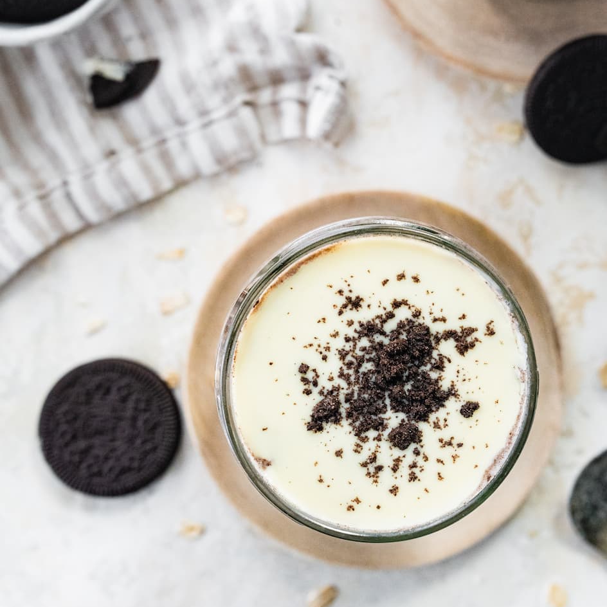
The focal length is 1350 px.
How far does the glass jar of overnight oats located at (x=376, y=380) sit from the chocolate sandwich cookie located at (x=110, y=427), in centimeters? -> around 11.0 centimeters
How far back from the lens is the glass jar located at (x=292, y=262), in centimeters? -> around 36.4 centimeters
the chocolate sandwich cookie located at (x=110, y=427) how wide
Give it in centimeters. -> around 4.5 centimeters
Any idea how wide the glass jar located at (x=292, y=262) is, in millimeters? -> around 86 millimeters
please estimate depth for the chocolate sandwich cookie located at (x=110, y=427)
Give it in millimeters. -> around 430 millimeters
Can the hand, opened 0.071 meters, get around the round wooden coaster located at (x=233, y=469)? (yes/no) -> no
